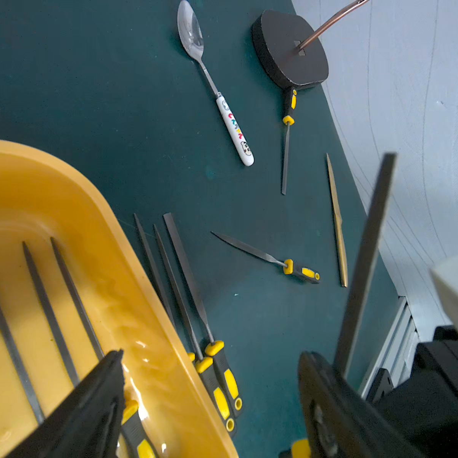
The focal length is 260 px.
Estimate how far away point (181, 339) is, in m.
0.210
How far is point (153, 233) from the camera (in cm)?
21.8
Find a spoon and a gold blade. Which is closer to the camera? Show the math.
Spoon: at (189, 32), depth: about 28.6 cm
Gold blade: at (332, 183), depth: about 43.7 cm
Comparison: 28.6 < 43.7
Closer: spoon
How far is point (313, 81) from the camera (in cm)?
43.3
